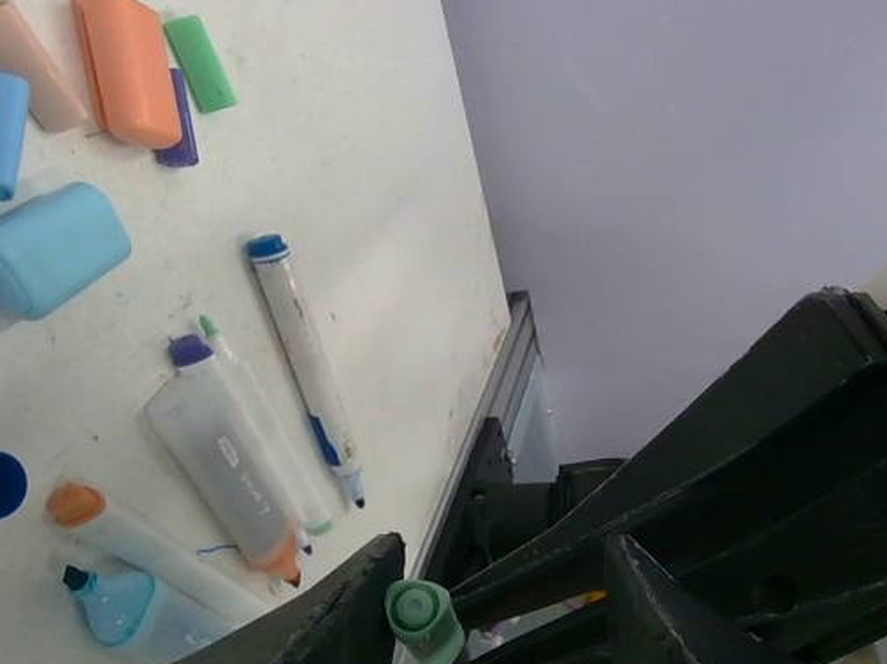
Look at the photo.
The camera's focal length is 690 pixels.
> Distance between end-effector fingertips and the orange cap at (74, 505) in centimetres?
12.7 cm
> Closer to the TCP: the white pen at (290, 308) or the green cap at (418, 606)?
the green cap
